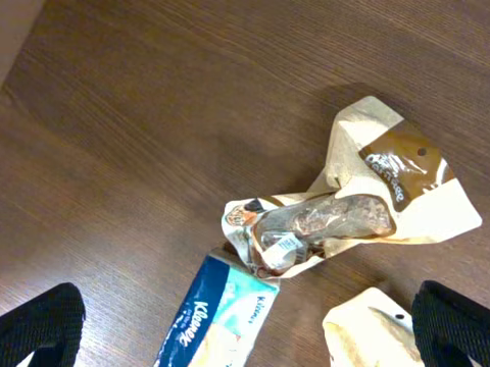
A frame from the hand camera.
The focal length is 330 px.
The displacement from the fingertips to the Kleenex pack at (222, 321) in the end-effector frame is 3.1cm to the left, 16.7cm down and 13.9cm forward.
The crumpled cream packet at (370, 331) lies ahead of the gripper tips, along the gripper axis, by 13.9cm.
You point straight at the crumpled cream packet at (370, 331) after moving 10.3cm to the right and 18.0cm down.
